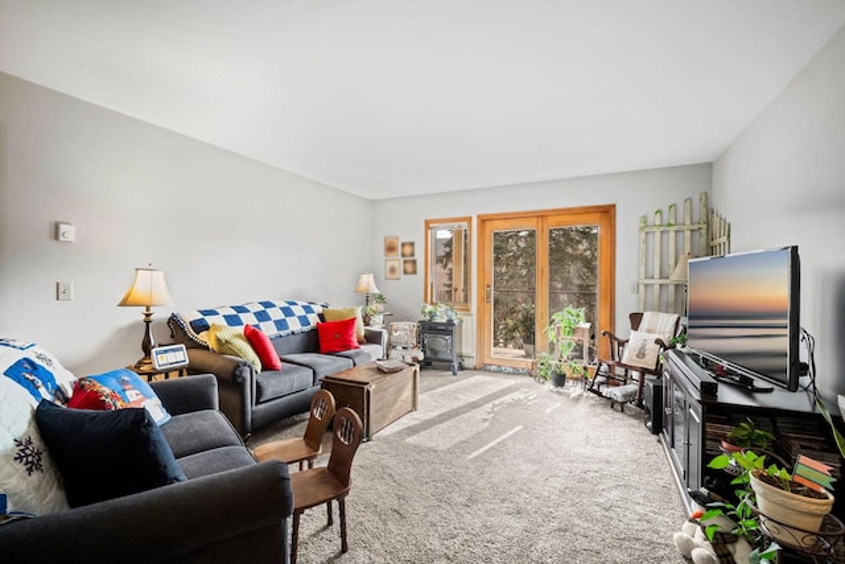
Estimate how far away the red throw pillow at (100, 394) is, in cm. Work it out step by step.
Edges: (67, 402), (126, 405)
Real span ≈ 24.6 cm
Span in the image = √((126 - 67)² + (405 - 402)²) = 59 px
Focal length ≈ 370 px
Depth = focal length × real span / span in the image = 370 × 24.6 / 59 = 154.3 cm
